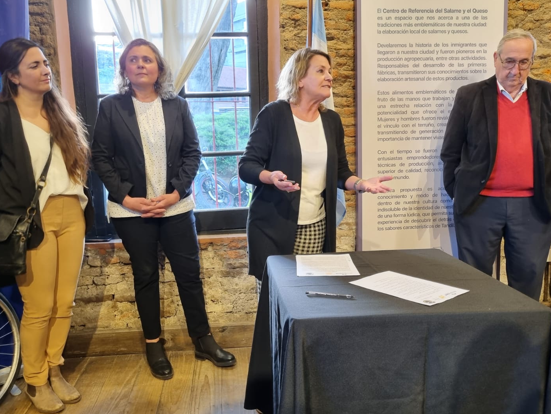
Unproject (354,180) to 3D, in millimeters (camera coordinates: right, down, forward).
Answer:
(366, -122, 2154)

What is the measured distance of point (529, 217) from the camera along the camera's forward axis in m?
2.36

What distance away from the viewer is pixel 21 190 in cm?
196

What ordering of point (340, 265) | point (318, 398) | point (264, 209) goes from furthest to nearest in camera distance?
point (264, 209), point (340, 265), point (318, 398)

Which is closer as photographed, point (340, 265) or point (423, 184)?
point (340, 265)

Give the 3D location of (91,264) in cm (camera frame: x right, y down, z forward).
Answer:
(-107, 34, 272)

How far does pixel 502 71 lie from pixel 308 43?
1.01m

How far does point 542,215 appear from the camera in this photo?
2369 mm

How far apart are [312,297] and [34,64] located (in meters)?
1.58

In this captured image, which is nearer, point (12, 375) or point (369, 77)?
point (12, 375)

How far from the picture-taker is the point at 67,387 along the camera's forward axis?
2.26 metres

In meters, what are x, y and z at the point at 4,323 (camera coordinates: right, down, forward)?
(-1.31, 0.56, 2.25)

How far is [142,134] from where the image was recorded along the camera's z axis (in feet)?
7.61

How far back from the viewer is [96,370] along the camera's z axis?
2.56m

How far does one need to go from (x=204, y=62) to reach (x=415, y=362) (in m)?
2.27

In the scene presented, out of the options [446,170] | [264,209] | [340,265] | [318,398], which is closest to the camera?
[318,398]

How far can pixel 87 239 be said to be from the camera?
281cm

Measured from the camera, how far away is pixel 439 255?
1749 millimetres

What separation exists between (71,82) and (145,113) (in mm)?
714

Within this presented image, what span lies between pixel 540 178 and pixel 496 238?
0.37 metres

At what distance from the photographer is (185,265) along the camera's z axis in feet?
8.09

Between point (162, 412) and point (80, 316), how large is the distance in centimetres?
95

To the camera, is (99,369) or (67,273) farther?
(99,369)
